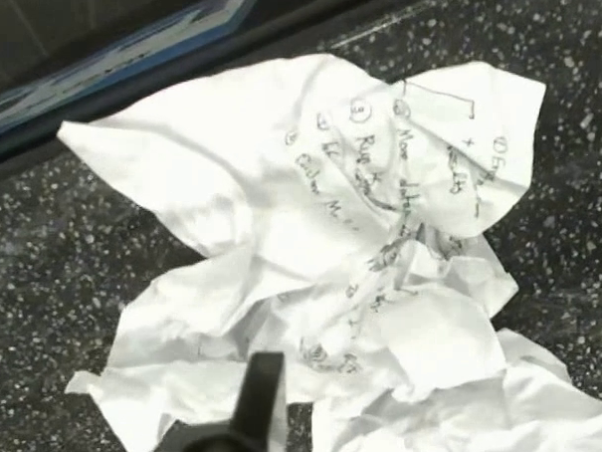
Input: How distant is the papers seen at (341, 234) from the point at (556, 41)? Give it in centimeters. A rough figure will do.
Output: 9
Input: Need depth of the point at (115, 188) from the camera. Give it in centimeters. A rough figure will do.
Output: 25
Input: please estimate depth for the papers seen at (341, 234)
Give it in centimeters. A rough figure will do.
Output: 25
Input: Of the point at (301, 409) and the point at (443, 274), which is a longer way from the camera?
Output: point at (301, 409)
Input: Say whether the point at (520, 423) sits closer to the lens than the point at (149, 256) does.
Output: Yes.
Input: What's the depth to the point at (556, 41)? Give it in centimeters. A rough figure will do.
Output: 23
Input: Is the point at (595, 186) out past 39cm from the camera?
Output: No.
